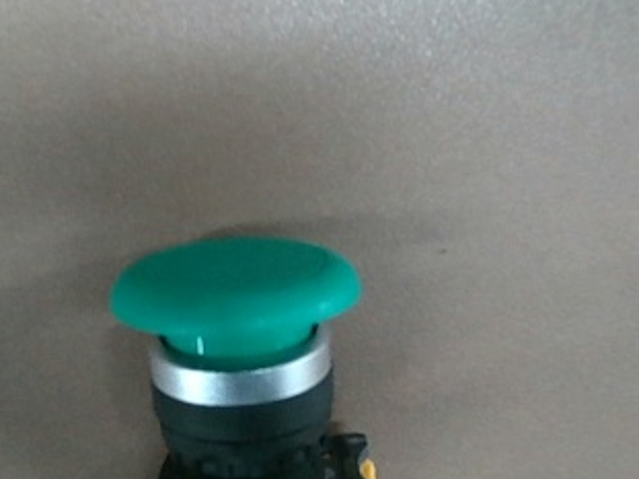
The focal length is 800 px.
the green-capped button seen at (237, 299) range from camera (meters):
0.126
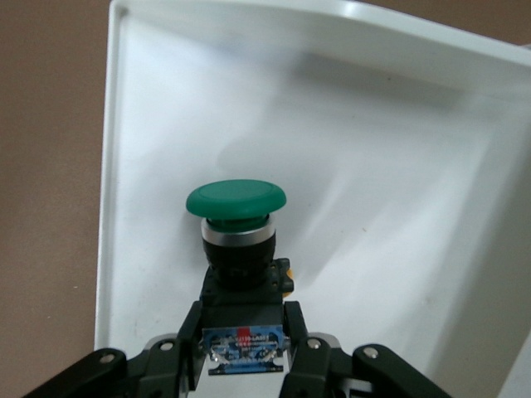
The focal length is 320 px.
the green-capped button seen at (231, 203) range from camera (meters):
0.125
